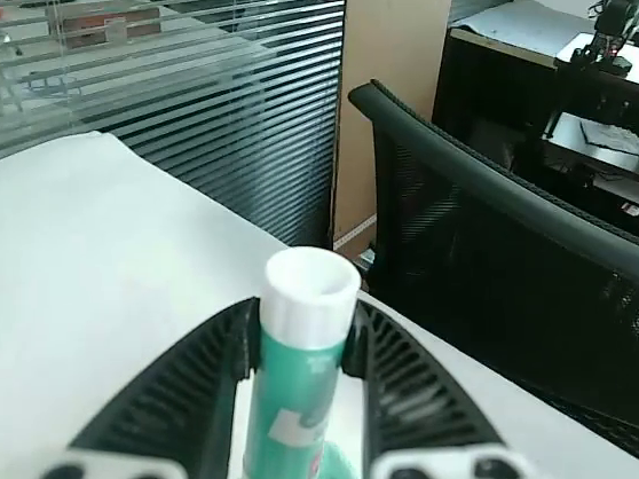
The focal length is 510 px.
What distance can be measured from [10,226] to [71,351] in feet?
0.625

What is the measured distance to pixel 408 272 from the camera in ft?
2.063

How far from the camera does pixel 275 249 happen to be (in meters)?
0.573

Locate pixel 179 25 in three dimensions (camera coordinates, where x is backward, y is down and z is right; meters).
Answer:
(-0.797, -0.331, -0.217)

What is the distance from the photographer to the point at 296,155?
120.0 centimetres

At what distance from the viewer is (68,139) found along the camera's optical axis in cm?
69.1

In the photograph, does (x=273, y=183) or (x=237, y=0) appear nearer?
(x=237, y=0)

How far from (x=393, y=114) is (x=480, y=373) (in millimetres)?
250

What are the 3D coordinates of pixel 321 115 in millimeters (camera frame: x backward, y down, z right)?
(-1204, -291, 4)

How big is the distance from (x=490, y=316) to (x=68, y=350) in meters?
0.416

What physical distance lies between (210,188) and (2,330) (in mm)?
606

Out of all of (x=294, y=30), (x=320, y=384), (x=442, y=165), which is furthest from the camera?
(x=294, y=30)

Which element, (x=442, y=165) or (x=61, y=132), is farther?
(x=61, y=132)

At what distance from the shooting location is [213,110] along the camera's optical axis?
0.939 metres

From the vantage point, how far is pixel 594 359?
494 mm

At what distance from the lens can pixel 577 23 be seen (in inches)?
65.44

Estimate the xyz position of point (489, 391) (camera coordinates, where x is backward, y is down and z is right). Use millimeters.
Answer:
(-467, 136, 152)

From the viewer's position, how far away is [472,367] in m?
0.485

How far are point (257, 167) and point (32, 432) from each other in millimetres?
790

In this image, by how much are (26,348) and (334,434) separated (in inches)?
10.41

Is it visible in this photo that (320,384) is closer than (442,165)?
Yes

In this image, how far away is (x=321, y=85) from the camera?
3.791ft

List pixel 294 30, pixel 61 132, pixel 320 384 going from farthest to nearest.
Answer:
1. pixel 294 30
2. pixel 61 132
3. pixel 320 384
